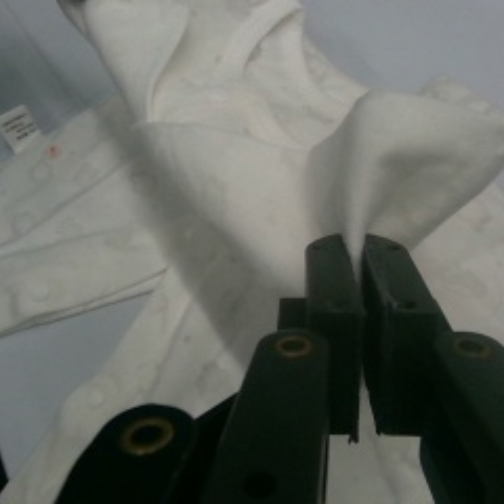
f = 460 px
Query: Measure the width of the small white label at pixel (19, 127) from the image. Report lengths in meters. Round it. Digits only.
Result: 0.02
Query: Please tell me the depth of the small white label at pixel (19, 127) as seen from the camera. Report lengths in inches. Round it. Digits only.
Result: 11
